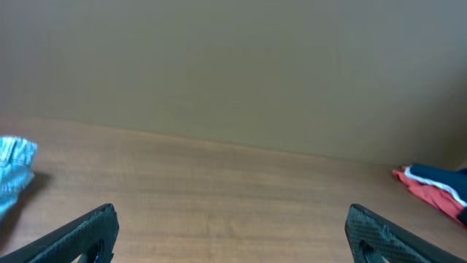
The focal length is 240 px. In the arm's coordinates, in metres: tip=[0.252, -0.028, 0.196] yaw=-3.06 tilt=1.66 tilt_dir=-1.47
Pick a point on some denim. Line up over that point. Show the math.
Denim: pixel (18, 149)
Where the gripper would land: below the picture
Offset right in the picture ≈ -0.277 m
Offset up in the picture ≈ 0.222 m
Picture right, in the arm's axes = (cos(yaw), sin(yaw)) = (cos(-3.06), sin(-3.06)) = (-0.997, -0.082)
Picture up, in the arm's axes = (-sin(yaw), cos(yaw)) = (0.082, -0.997)
Move = offset right * picture right + offset up * picture up = -0.277 * (-0.997, -0.082) + 0.222 * (0.082, -0.997) = (0.294, -0.199) m
Target = tip + move = (0.252, -0.028) + (0.294, -0.199) = (0.546, -0.227) m
Length of the move = sqrt(0.294^2 + (-0.199)^2) = 0.355 m
Already lined up (within 0.02 m)? 0.355 >= 0.02, so no
